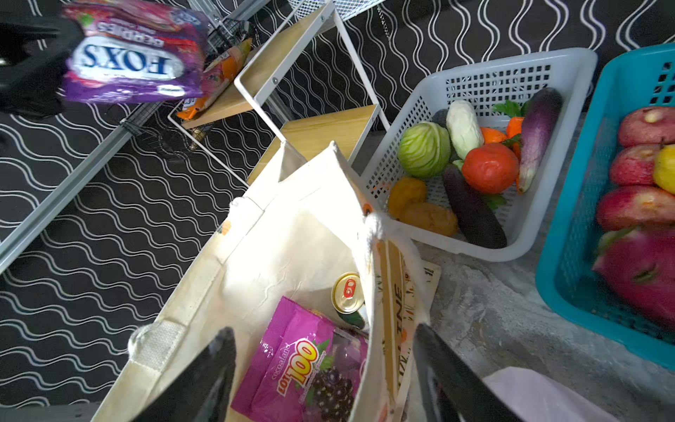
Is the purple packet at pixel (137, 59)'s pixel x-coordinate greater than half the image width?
no
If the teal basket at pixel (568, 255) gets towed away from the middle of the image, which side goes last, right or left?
left
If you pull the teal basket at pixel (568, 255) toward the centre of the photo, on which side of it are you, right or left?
left
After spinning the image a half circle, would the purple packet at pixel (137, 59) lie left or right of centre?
right
